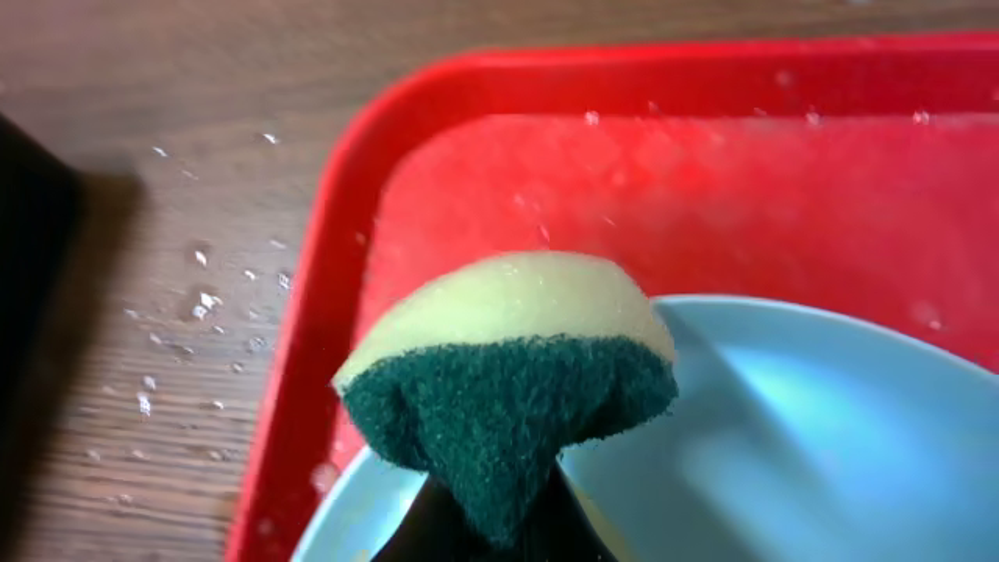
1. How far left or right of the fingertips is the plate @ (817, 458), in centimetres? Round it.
Right by 7 centimetres.
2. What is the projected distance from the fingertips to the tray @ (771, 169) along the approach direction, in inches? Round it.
Approx. 3 inches.
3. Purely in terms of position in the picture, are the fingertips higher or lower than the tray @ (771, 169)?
Lower.
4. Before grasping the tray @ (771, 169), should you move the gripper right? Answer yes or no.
Yes.
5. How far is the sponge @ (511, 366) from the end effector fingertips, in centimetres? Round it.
Approx. 4 centimetres.
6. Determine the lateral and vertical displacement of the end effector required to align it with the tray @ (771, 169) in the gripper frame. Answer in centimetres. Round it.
Right by 8 centimetres and up by 4 centimetres.
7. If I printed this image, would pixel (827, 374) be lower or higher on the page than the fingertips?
Higher.
